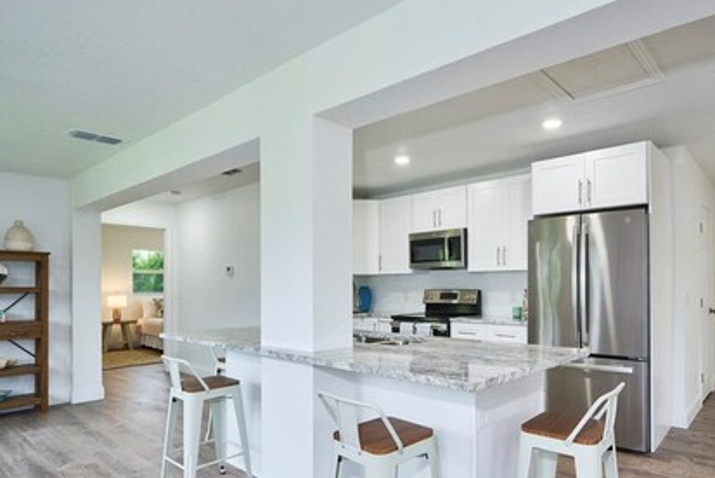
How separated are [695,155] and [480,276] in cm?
230

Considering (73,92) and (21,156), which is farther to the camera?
(21,156)

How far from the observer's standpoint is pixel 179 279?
7.49 metres

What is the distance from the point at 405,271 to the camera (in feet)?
17.7

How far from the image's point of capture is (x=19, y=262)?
17.8 ft

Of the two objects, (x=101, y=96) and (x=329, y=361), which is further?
(x=101, y=96)

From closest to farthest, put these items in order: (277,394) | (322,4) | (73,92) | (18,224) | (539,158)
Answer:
(322,4), (277,394), (73,92), (539,158), (18,224)

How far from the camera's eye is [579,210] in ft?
11.9

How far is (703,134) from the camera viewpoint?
11.0 ft

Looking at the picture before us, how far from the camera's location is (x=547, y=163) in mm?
3826

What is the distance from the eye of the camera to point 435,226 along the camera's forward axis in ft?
16.6

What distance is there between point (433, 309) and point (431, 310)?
0.03 meters

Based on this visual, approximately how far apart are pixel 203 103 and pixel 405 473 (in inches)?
97.4

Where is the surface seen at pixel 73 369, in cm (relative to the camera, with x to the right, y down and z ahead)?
(-292, 139, 546)

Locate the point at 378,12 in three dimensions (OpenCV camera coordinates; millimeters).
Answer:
(104, -945, 2084)

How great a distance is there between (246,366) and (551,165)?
9.15 feet

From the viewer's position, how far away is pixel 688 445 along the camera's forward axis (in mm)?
3239

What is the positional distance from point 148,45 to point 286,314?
145 centimetres

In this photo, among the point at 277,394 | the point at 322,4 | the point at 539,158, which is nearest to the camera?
the point at 322,4

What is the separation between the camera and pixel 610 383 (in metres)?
3.29

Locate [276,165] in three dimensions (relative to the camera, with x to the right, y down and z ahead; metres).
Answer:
(-0.41, -0.38, 2.67)

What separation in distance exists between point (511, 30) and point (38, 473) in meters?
3.92

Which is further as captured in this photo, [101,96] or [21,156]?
[21,156]
